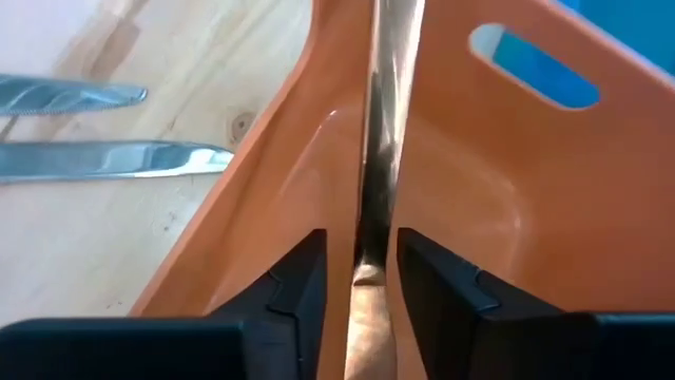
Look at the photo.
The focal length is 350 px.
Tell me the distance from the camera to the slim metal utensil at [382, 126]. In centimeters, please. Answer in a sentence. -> The camera is separated from the slim metal utensil at [382, 126] by 9.7 cm.
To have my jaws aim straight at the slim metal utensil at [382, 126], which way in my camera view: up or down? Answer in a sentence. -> As shown by the wrist cam, the gripper reaches the slim metal utensil at [382, 126] in aim by moving up.
